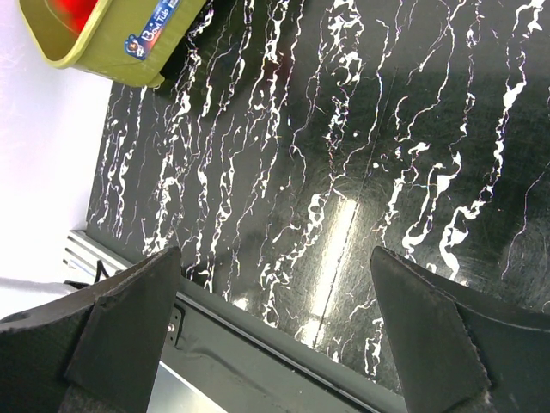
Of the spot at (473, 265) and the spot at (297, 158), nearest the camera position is the spot at (473, 265).
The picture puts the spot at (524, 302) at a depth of 33 cm.
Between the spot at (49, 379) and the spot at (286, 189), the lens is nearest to the spot at (49, 379).
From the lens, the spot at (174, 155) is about 60 cm away.
